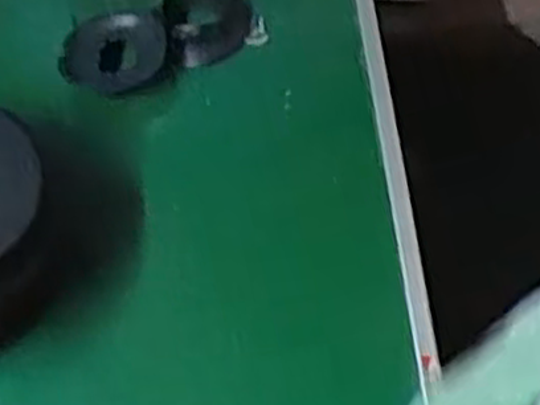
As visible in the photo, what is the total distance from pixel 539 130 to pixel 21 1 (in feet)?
1.386

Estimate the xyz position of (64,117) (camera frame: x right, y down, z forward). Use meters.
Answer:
(-0.116, -0.048, 0.565)

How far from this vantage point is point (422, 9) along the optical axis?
2.580 feet

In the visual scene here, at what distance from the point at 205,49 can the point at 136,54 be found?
0.041 meters

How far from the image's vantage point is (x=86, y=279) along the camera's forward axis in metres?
0.498

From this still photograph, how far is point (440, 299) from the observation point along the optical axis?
2.798 feet

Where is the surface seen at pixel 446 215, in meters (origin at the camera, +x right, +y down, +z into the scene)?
(0.149, 0.011, 0.829)

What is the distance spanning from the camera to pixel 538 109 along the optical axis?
799 mm

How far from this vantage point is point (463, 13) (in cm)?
80.3

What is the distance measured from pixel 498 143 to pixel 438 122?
0.057m

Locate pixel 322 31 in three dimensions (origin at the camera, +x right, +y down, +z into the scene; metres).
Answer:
(0.032, -0.105, 0.613)

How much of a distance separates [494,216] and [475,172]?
0.044 meters

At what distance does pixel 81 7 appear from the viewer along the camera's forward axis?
615 millimetres

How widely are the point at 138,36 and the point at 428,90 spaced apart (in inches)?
10.99

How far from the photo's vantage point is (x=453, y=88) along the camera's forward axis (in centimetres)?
77.7

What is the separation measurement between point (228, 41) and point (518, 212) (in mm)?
355

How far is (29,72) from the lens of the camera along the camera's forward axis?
0.619m

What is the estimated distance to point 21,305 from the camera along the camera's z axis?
46.4 cm
